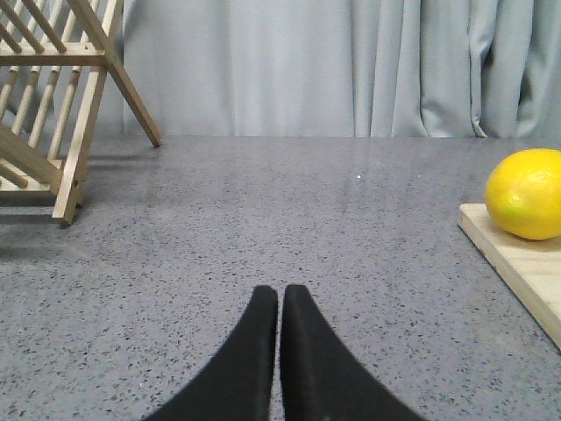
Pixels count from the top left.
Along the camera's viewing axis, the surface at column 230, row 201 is 44.8 centimetres out.
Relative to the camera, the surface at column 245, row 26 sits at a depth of 65.2 centimetres.
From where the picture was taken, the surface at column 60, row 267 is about 32.6 centimetres away.
